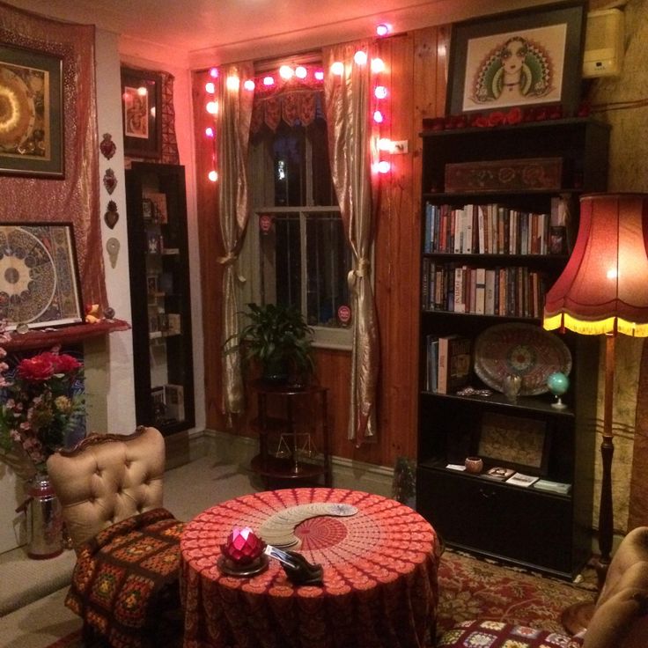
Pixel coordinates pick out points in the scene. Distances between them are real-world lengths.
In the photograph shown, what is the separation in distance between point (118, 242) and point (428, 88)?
6.32 ft

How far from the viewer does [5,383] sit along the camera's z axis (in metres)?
3.21

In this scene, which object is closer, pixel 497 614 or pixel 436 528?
pixel 497 614

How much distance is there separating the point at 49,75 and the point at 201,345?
2.03m

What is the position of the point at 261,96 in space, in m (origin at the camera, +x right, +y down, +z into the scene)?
(-0.38, -1.41, 4.34)

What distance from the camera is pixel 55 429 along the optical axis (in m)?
3.41

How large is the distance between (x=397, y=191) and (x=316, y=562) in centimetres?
232

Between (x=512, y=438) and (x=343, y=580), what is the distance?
5.76ft

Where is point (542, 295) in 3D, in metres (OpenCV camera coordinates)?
(1.01, -0.13, 3.23)

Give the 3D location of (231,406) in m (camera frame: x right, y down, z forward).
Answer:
(-0.61, 0.54, 4.59)

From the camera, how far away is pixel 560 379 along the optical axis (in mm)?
3258

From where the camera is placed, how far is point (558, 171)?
10.3 ft

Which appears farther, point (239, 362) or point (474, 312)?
point (239, 362)

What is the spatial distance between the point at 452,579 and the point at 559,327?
50.7 inches

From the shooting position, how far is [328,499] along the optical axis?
263 cm

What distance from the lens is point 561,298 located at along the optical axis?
110 inches

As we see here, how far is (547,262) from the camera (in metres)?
3.39

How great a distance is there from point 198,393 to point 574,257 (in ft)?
9.66

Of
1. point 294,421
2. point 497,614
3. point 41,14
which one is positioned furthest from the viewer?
point 294,421

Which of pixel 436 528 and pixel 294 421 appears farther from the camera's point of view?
pixel 294 421

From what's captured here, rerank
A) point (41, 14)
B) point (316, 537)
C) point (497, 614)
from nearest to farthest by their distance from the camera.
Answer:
point (316, 537) → point (497, 614) → point (41, 14)

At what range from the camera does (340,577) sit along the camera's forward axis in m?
2.07

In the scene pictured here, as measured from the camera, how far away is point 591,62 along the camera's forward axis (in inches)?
122
